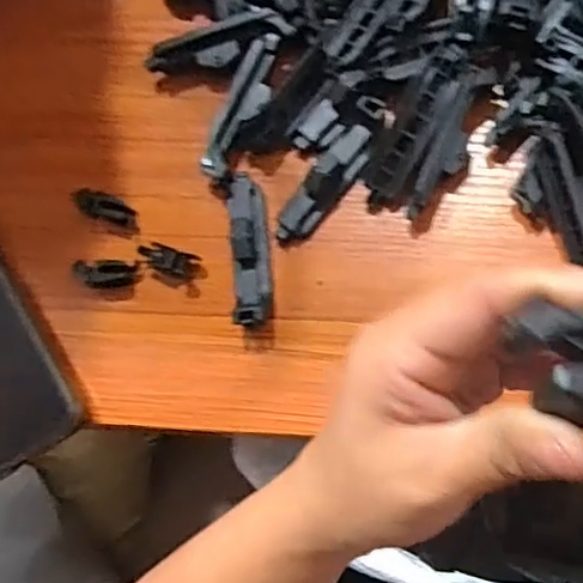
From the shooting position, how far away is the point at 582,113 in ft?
0.94

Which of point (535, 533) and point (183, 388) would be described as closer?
point (183, 388)

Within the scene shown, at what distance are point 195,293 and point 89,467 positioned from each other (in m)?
0.61

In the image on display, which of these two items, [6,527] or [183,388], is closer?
[183,388]

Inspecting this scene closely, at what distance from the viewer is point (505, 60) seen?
0.33 m

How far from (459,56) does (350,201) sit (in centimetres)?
7.9

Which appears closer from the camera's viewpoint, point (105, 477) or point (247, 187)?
point (247, 187)

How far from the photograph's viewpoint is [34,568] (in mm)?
801

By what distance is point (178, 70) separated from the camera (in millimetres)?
389

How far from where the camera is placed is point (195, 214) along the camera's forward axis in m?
0.37

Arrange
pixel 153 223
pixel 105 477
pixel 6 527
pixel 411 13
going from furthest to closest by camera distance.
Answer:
1. pixel 105 477
2. pixel 6 527
3. pixel 153 223
4. pixel 411 13

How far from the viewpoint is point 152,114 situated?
39.3 centimetres

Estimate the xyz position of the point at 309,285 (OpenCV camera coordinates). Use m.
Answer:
(0.011, -0.001, 0.339)

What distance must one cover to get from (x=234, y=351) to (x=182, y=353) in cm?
2.5

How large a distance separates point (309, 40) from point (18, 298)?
0.18 meters

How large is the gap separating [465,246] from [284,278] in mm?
87

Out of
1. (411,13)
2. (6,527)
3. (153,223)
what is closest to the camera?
(411,13)

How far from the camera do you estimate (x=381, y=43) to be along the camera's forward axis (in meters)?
0.34

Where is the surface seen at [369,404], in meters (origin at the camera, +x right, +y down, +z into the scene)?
(0.022, 0.031, 0.188)

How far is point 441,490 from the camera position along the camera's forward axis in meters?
0.17

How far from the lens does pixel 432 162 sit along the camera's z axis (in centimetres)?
32.1

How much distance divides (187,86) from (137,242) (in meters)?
0.09

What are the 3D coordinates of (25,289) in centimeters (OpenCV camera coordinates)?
(-12.4, 0.4, 38.1)
